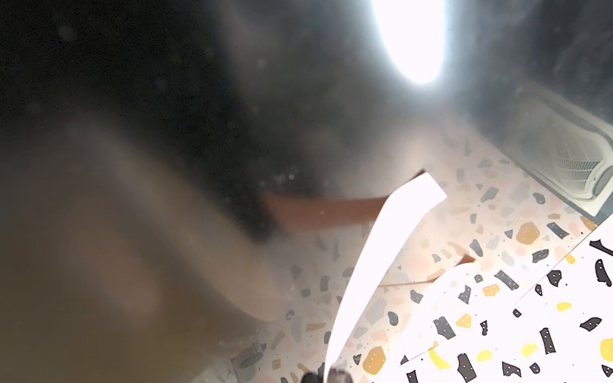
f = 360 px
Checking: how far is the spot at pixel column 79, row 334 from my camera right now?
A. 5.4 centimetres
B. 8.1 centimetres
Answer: B
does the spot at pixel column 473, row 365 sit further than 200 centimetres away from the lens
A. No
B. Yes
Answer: A
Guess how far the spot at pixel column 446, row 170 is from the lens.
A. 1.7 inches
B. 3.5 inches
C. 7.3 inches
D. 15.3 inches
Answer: B
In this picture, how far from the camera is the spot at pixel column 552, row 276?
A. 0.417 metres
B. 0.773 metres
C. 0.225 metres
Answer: B
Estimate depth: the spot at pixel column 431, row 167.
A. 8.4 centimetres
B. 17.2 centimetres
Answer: A
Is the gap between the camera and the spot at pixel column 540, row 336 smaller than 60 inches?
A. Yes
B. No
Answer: A
